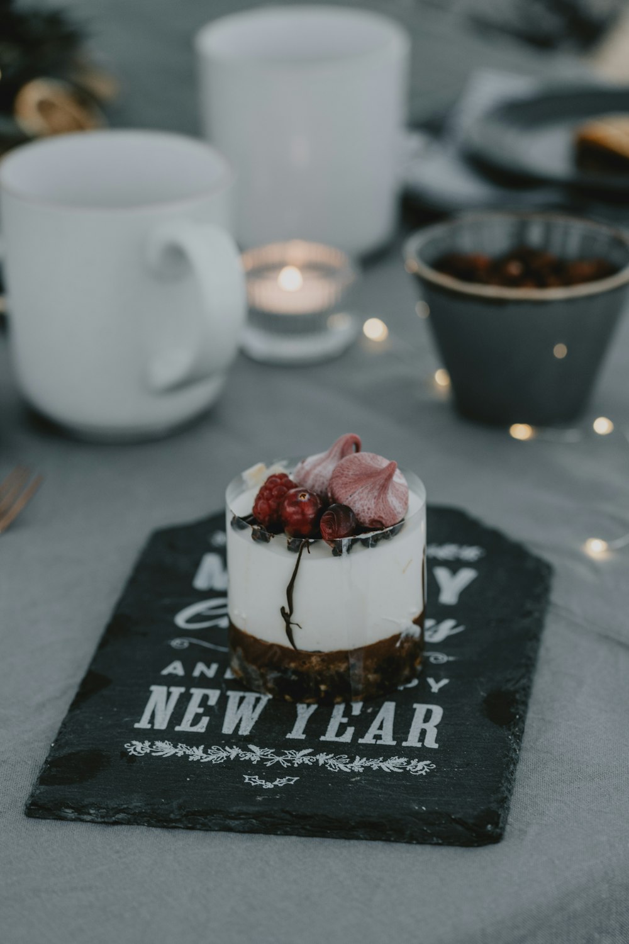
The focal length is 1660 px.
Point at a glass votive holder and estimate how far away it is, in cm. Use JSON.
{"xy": [298, 302], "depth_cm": 69.1}
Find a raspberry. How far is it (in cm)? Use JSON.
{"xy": [272, 500], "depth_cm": 47.9}
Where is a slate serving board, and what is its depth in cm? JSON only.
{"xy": [305, 752], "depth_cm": 47.3}
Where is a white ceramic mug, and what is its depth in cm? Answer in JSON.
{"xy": [307, 121], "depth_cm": 70.6}
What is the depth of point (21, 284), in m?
0.610
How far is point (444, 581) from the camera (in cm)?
54.0
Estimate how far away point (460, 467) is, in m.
0.615
